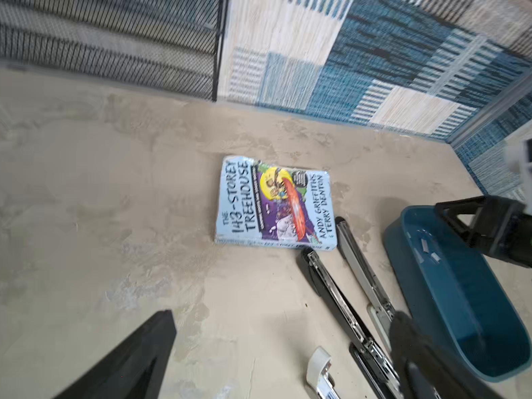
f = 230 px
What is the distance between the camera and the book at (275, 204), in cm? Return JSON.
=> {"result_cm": 36.8}
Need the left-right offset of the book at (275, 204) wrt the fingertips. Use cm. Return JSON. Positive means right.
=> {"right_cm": -0.3}
